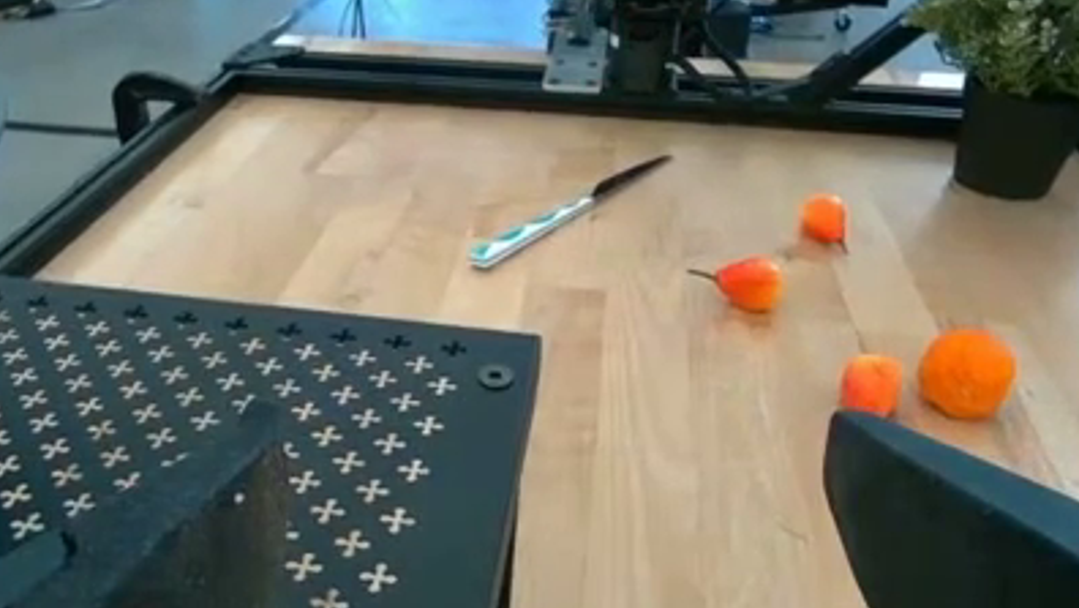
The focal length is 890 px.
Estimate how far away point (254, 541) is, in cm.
9.2
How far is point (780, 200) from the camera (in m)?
0.630
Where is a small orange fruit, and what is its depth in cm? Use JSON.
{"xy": [965, 363], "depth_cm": 41.6}
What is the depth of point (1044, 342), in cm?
48.3
